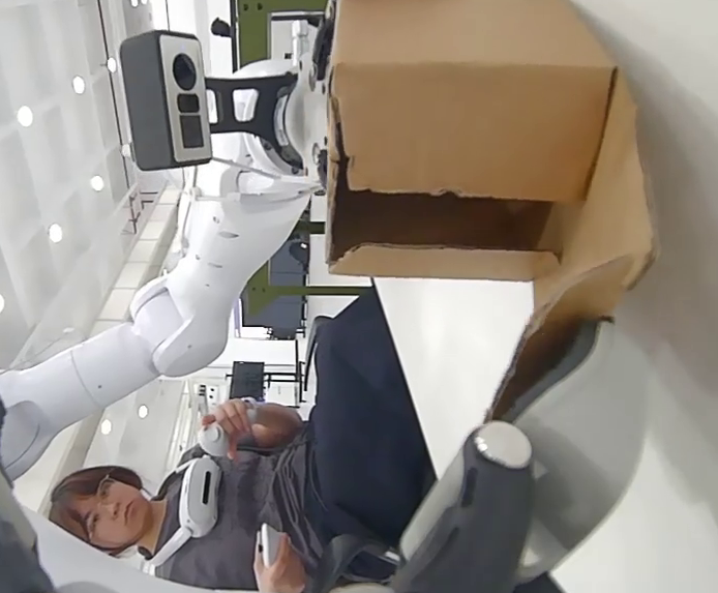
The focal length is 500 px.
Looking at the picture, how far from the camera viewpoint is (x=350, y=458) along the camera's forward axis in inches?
32.16

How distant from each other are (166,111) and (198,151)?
0.088ft

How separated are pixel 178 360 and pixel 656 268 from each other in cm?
52.1

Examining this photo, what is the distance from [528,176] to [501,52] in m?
0.04

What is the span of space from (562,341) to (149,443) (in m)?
5.96

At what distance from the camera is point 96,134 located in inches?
254.12

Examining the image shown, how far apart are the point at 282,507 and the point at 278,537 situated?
0.198 ft

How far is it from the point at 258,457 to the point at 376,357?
0.49 meters

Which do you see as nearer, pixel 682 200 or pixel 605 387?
pixel 605 387

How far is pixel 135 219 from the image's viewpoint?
6.93 m

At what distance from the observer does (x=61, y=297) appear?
19.067ft

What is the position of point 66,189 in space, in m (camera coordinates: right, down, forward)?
(-3.858, -1.432, 5.851)

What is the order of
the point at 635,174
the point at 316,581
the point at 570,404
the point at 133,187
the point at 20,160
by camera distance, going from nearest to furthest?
the point at 570,404, the point at 635,174, the point at 316,581, the point at 20,160, the point at 133,187

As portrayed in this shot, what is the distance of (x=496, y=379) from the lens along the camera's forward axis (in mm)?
266

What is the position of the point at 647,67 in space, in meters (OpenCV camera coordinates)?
(0.079, -0.063, 0.150)

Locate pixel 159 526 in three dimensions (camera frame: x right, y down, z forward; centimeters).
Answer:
(-43.9, 51.2, 102.0)

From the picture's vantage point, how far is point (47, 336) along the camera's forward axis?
18.080 ft

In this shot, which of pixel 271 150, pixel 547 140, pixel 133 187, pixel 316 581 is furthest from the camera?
pixel 133 187

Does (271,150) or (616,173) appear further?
(271,150)

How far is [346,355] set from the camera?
2.495ft

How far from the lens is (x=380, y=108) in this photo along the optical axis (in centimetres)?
14.3

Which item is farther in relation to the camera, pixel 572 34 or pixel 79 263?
pixel 79 263

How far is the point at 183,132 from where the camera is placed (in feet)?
0.78
